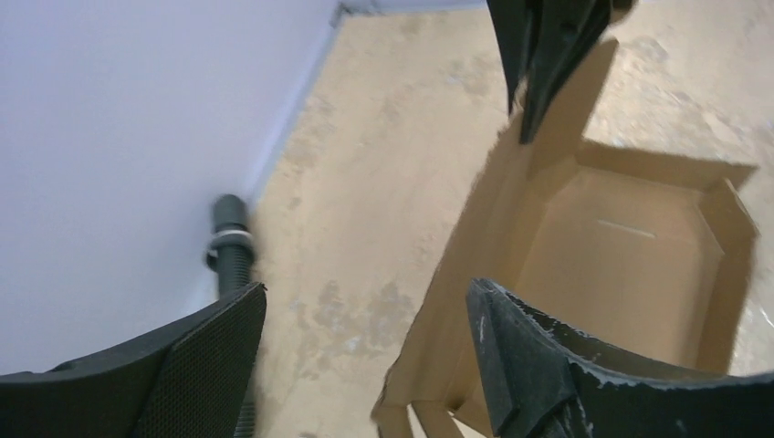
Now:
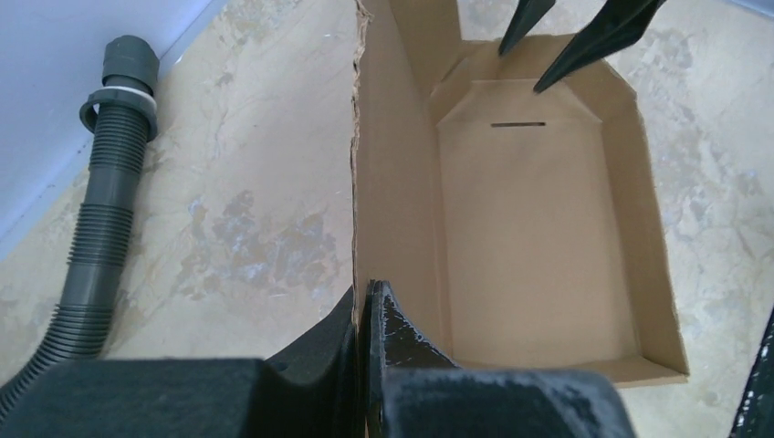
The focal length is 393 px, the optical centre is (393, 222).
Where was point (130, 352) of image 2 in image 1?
[275, 436]
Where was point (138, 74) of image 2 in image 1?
[236, 219]
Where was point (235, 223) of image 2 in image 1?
[329, 308]
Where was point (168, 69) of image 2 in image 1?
[254, 208]
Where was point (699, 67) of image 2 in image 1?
[676, 55]
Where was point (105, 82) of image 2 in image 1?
[216, 232]
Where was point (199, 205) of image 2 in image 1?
[300, 303]
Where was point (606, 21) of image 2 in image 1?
moved
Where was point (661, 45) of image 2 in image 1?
[634, 51]
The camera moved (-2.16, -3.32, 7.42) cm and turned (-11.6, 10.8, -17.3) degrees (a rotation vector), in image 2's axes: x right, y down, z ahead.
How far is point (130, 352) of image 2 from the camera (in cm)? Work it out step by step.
Match in image 1: (275, 436)
Lens distortion: small
With the camera's turn undone = (275, 436) rotated by (11.6, -10.8, 17.3) degrees = (153, 302)
Shift in y = 302 - 352 = -50 px
Pixels from centre = 302 - 222 = 80 px
Depth = (focal length × move down - pixels from centre × move ahead) / shift = (393 × (-3.32) - 80 × 7.42) / (-50) = (-1304.76 - 593.6) / (-50) = -1898.36 / (-50) = 38.0 cm
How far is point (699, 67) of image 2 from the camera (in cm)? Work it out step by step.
Match in image 1: (676, 55)
Lens distortion: small
With the camera's turn undone = (676, 55) rotated by (11.6, -10.8, 17.3) degrees = (639, 62)
Shift in x = 639 - 699 = -60 px
Pixels from centre = 639 - 393 = 246 px
Depth = (focal length × move right - pixels from centre × move ahead) / shift = (393 × (-2.16) - 246 × 7.42) / (-60) = (-848.88 - 1825.32) / (-60) = -2674.2 / (-60) = 44.6 cm
